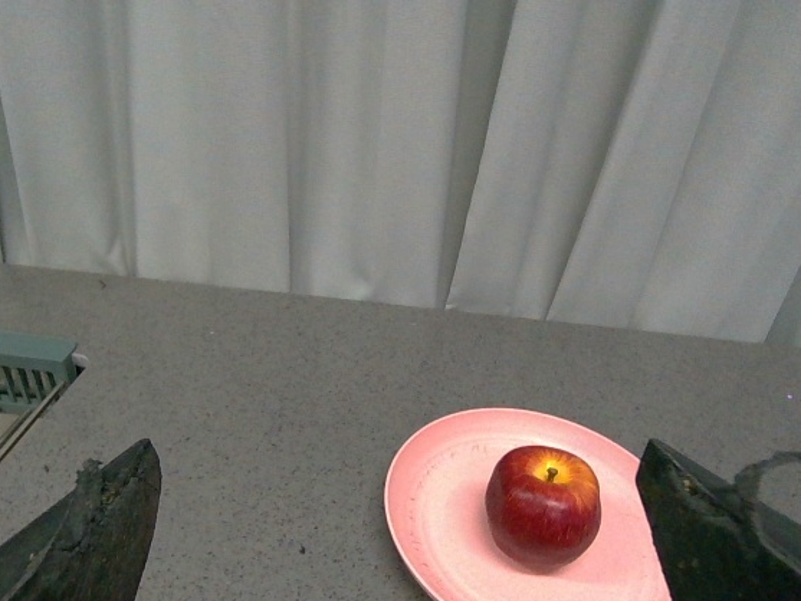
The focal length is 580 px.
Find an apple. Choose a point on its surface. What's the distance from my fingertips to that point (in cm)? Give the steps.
Where the fingertips would meet: pixel (398, 457), depth ~ 10.2 cm
Apple: pixel (544, 511), depth ~ 36.5 cm
Ahead = object depth - fingertip depth = 36.5 - 10.2 = 26.3 cm
Right of the fingertips ~ 12.0 cm
Down from the fingertips ~ 8.2 cm
Total distance = sqrt(ahead**2 + right**2 + down**2) = sqrt(26.3**2 + 12.0**2 + 8.2**2) = 30.0 cm
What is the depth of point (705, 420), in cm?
57.1
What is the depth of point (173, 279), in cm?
75.3
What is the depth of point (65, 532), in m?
0.07
